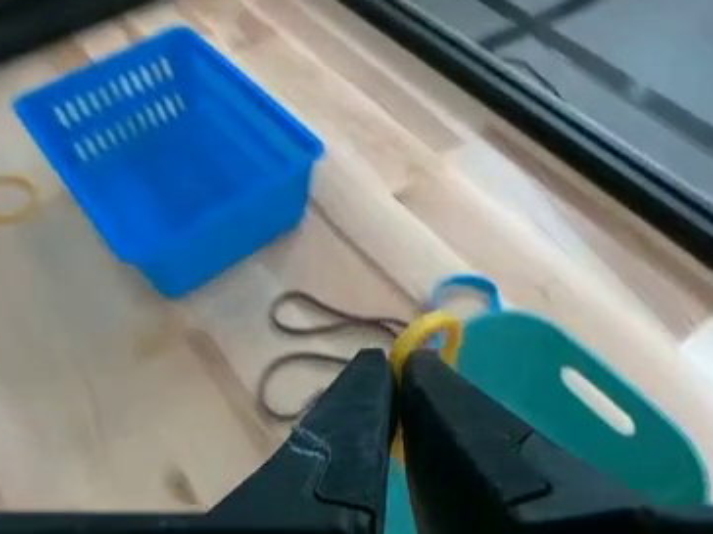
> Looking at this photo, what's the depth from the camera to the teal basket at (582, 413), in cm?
25.5 cm
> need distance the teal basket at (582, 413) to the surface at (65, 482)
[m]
0.224 m
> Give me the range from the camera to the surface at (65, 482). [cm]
27.7 cm
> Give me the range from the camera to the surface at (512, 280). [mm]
333 mm
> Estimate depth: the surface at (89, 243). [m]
0.361 m
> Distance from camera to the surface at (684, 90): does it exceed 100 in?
no
